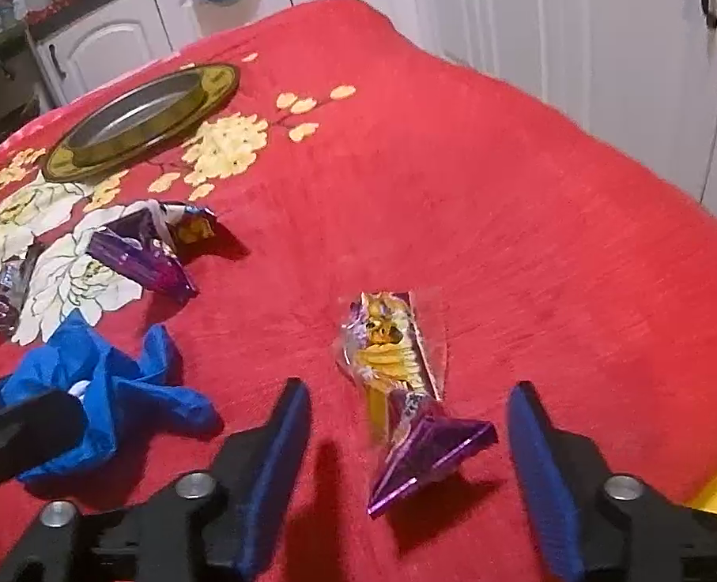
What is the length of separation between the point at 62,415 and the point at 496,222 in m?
0.171

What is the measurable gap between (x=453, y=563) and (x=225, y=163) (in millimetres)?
252

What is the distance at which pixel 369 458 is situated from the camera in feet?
0.437

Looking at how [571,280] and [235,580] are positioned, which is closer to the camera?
[235,580]

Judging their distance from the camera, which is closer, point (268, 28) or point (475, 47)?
point (268, 28)

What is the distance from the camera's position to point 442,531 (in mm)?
114

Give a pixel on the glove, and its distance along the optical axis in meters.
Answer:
[113,386], 0.141 meters

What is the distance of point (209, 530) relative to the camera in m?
0.073

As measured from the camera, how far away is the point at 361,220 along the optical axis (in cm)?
21.1

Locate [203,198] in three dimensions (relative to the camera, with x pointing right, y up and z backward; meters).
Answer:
(-0.089, 0.051, -0.263)

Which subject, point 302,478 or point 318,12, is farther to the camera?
point 318,12

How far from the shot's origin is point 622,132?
77.2 cm

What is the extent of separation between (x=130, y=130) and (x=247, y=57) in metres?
0.164

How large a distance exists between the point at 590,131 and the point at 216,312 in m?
0.927

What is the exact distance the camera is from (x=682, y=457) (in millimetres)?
115

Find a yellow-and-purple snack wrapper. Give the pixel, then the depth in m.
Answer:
(405,386), 0.126 m

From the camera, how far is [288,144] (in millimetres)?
278

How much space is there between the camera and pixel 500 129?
236 millimetres

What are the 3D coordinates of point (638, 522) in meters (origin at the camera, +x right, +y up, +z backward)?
(0.044, -0.038, -0.063)
